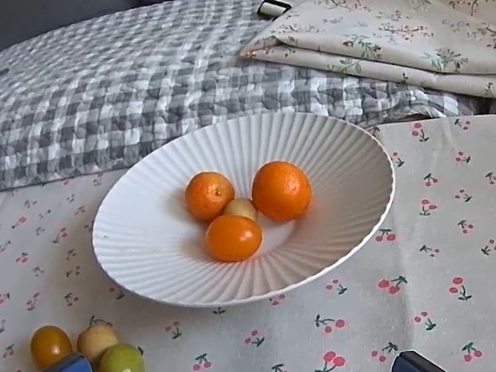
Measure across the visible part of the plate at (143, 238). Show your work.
Physical size: about 21.2 cm
Edge pixels: (100, 265), (388, 155)
Size in the image = sqrt((388 - 100)^2 + (265 - 155)^2) = 308 px
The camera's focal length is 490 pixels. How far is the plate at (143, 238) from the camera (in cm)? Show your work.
Distance from the camera = focal length * physical size / size in the image = 490 * 21.2 / 308 = 33.7 cm
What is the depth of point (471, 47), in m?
0.424
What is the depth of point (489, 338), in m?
0.247
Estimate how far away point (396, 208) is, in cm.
35.0
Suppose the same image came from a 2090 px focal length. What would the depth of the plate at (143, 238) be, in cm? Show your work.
Distance from the camera = focal length * physical size / size in the image = 2090 * 21.2 / 308 = 143.9 cm
